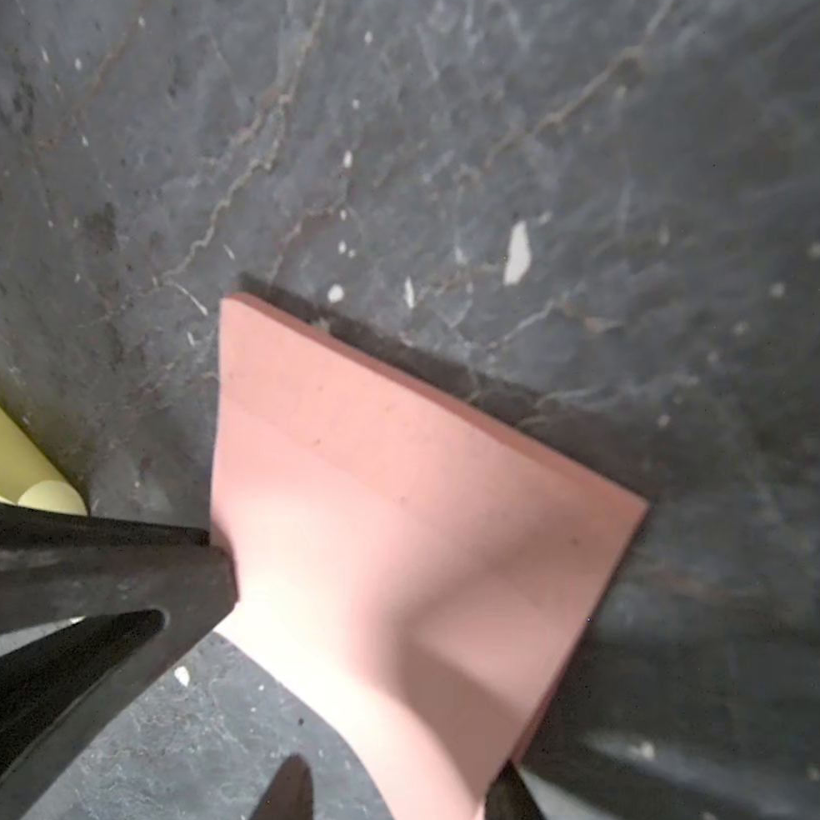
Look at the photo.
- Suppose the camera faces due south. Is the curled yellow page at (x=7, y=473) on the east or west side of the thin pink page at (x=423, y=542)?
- East
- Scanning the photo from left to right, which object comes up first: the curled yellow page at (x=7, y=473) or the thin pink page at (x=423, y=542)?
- The curled yellow page
